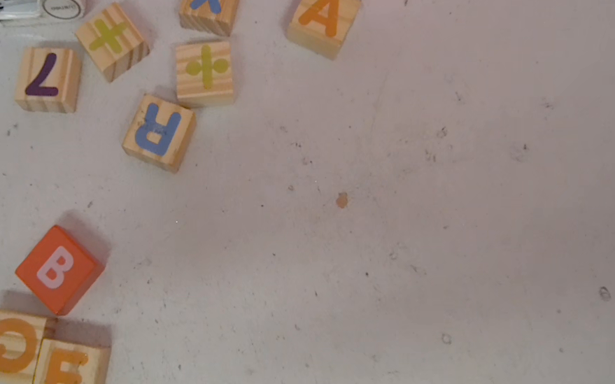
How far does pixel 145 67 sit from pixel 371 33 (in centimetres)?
13.2

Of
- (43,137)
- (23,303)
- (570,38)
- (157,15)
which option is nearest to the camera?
(23,303)

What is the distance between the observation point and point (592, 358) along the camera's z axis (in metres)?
0.250

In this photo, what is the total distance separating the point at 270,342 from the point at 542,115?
0.601ft

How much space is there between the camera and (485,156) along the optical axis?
268mm

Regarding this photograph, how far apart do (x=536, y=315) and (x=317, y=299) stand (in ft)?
0.341

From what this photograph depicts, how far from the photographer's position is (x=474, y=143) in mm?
269

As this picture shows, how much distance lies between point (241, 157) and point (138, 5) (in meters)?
0.109

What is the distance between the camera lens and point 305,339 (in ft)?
0.769

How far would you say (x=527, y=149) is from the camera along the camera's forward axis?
0.894ft

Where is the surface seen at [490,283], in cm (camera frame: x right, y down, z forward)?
(8.6, 4.1, 25.2)

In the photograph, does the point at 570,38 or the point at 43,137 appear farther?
the point at 570,38

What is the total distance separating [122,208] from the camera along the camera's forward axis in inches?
9.35

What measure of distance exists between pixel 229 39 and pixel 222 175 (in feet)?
0.253

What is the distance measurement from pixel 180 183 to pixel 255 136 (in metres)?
0.048

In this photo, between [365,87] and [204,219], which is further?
[365,87]

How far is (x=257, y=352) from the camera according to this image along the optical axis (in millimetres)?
230

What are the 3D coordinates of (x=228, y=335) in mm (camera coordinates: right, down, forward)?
(-41, 66, 230)

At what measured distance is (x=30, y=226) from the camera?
229 millimetres

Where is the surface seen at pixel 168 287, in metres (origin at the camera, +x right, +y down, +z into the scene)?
(-0.072, 0.045, 0.231)

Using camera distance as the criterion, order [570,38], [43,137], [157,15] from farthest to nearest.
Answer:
[570,38]
[157,15]
[43,137]

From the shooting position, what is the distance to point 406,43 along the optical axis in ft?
0.918

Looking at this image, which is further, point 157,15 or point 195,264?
point 157,15
